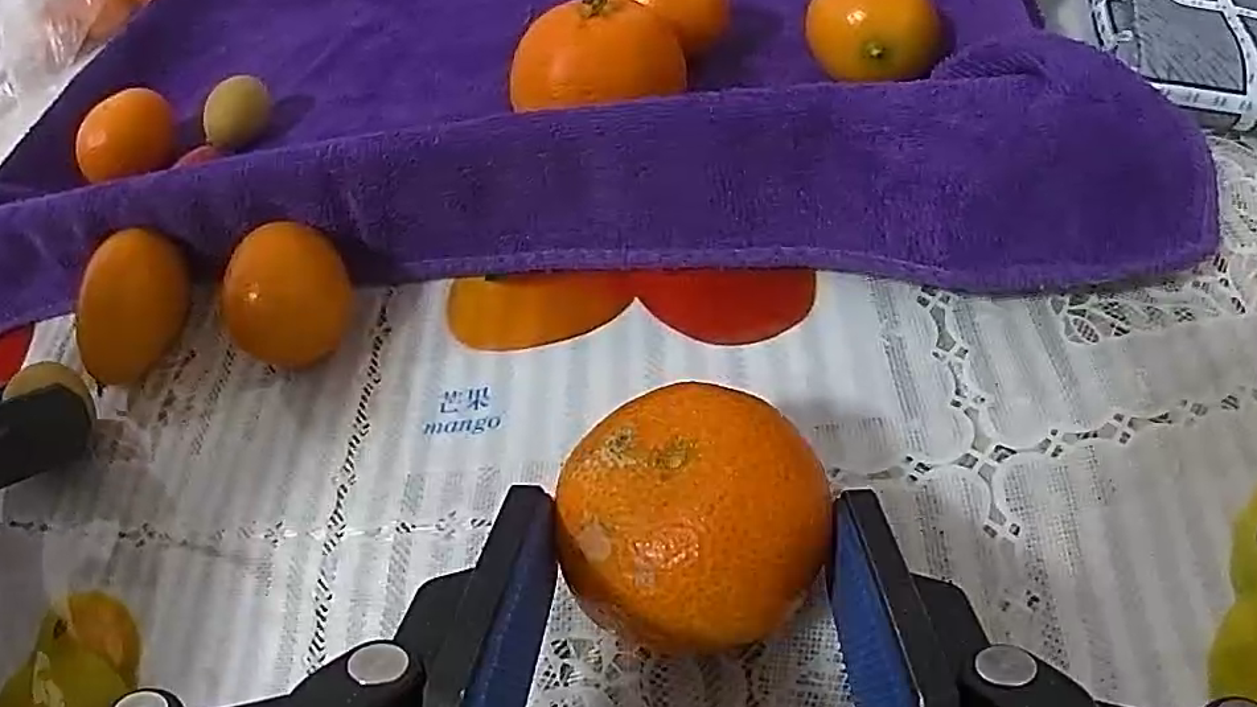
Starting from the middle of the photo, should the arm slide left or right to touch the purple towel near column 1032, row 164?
Right.
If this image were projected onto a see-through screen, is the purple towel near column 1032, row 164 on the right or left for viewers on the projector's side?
Right.
